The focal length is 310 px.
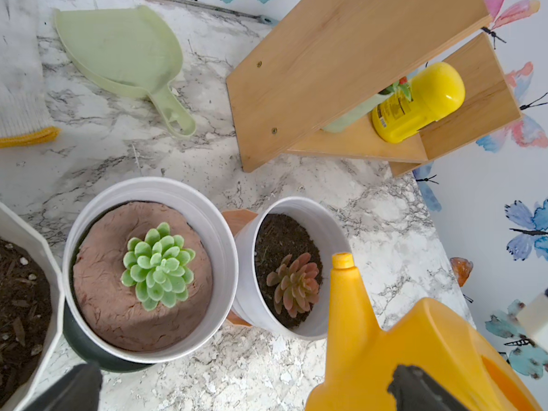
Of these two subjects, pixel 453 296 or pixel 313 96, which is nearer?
pixel 313 96

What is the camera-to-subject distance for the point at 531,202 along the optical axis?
65.1 cm

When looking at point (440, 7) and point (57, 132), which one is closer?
point (440, 7)

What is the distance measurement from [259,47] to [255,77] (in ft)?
0.125

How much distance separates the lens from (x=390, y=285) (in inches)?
22.34

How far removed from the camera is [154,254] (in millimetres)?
226

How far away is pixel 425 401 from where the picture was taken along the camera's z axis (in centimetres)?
7.9

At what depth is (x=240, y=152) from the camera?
457 mm

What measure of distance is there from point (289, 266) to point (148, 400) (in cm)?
18.7

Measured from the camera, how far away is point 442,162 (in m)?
0.758

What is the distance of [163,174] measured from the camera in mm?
378

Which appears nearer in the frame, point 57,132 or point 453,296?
point 57,132

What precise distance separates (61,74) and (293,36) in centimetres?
28.0

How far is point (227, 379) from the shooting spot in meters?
0.348

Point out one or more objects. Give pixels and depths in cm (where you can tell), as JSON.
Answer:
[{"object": "yellow bottle", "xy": [418, 104]}, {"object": "wooden shelf", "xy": [351, 41], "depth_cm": 33.9}, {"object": "pale green scoop", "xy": [129, 55], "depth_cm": 38.8}]

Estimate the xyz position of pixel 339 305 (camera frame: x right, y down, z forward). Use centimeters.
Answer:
(4.4, 6.4, 22.1)

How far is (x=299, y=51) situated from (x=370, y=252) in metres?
0.338

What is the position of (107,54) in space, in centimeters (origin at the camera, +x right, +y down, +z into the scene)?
(-20.9, -17.6, 37.1)
